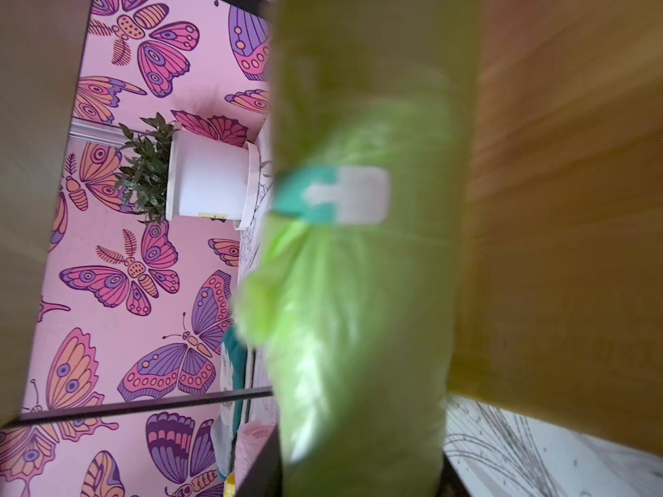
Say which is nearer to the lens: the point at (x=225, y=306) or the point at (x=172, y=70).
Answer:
the point at (x=172, y=70)
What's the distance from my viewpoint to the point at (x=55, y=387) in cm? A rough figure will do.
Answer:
around 61 cm
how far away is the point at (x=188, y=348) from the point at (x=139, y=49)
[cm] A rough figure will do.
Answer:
around 54 cm
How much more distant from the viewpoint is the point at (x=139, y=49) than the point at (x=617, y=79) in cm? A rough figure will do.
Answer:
around 40 cm
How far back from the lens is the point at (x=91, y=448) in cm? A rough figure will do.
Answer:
around 62 cm
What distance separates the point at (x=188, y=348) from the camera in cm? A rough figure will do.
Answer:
around 71 cm
